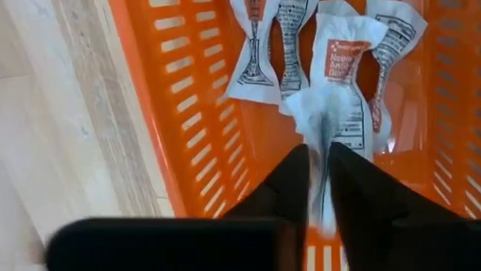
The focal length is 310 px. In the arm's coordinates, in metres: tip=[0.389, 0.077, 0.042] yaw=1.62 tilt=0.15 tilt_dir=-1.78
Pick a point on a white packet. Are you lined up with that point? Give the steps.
White packet: at (335, 90)
Spot straight below the gripper: (319, 137)
Gap right in the picture ~ 0.005 m
Gap up in the picture ~ 0.019 m
Picture right, in the arm's axes = (cos(yaw), sin(yaw)) = (cos(1.62), sin(1.62)) = (-0.049, 0.999)
Picture up, in the arm's axes = (-sin(yaw), cos(yaw)) = (-0.999, -0.049)
Move = gap right * picture right + gap up * picture up = 0.005 * (-0.049, 0.999) + 0.019 * (-0.999, -0.049) = (-0.019, 0.004) m
Target = tip + move = (0.389, 0.077) + (-0.019, 0.004) = (0.370, 0.081) m
Length of the move = sqrt((-0.019)**2 + 0.004**2) = 0.019 m
Lined up (within 0.02 m)? 0.019 < 0.02, so yes
